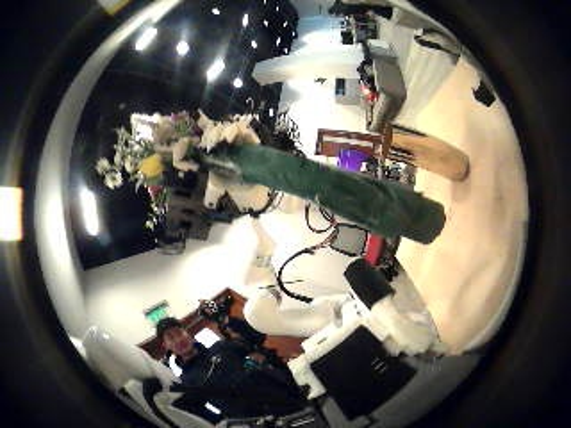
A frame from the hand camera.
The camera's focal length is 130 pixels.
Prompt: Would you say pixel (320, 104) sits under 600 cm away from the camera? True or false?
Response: True

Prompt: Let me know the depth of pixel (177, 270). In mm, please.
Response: About 1581 mm.

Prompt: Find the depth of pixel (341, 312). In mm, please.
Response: It's roughly 362 mm from the lens.

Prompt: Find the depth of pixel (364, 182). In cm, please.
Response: Approximately 8.4 cm.

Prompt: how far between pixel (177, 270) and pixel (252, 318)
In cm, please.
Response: Just about 195.9 cm.

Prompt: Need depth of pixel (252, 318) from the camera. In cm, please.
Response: The camera is 36.1 cm from pixel (252, 318).

